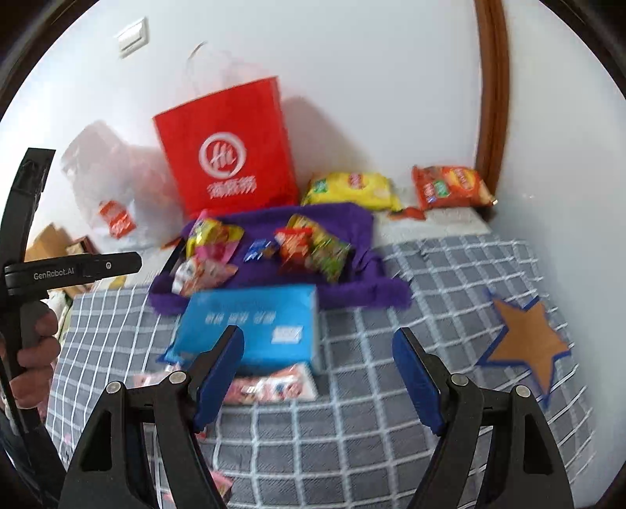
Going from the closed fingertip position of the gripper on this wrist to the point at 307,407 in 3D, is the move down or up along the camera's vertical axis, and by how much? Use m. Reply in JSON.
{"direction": "down", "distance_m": 0.108}

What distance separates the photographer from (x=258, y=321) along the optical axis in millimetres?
231

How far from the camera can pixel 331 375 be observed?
240mm

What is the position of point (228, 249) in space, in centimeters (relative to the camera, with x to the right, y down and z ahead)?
(-15.2, -2.8, 39.3)

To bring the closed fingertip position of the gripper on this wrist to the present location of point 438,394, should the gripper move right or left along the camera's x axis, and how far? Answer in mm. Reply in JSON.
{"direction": "right", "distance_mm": 39}

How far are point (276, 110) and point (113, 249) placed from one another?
0.484 meters

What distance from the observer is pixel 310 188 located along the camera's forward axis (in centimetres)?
45.2

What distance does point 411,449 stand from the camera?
16.6cm

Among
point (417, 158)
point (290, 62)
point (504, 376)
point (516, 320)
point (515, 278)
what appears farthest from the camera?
point (417, 158)

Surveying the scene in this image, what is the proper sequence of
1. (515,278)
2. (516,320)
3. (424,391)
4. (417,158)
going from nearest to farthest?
(424,391) → (516,320) → (515,278) → (417,158)

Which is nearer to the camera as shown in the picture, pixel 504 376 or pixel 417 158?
pixel 504 376

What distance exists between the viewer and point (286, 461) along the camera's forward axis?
0.172m

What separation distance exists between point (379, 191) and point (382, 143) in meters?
0.127

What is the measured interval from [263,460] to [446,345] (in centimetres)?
23.4

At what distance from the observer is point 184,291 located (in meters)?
0.292

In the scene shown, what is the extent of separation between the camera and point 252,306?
0.244m

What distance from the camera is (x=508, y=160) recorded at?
390 mm

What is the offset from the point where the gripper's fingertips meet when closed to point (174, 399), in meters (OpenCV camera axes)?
(-0.047, 0.006, -0.071)

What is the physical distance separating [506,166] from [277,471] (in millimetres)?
690

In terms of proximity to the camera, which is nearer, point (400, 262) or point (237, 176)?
point (400, 262)

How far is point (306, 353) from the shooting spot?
0.208 meters

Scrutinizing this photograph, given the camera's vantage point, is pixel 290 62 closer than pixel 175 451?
No

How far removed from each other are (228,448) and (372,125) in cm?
58.7

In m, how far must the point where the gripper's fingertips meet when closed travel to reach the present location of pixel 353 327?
0.162

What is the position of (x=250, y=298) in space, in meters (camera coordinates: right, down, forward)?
(-0.072, 0.034, 0.254)

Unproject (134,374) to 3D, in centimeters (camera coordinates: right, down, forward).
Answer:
(-25.8, 15.3, 24.1)

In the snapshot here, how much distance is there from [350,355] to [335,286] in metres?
0.083
